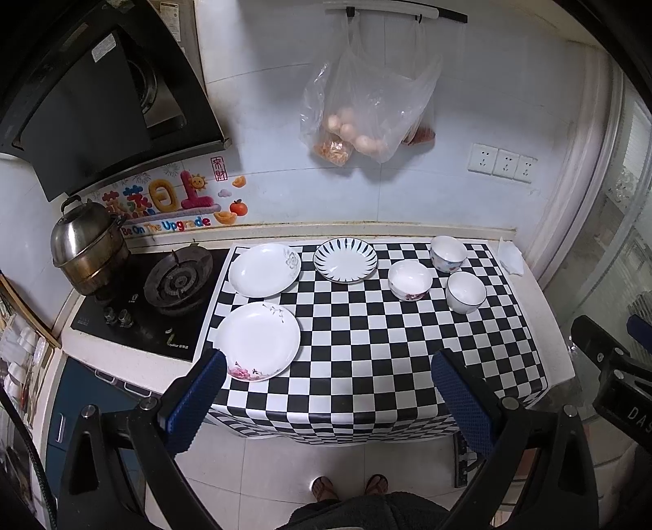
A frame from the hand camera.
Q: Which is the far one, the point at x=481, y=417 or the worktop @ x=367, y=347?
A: The worktop @ x=367, y=347
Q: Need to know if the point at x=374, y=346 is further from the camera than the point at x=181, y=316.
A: No
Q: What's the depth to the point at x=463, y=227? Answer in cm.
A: 68.8 cm
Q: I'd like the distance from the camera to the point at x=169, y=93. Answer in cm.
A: 35.7 cm
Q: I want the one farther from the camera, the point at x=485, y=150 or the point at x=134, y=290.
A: The point at x=134, y=290
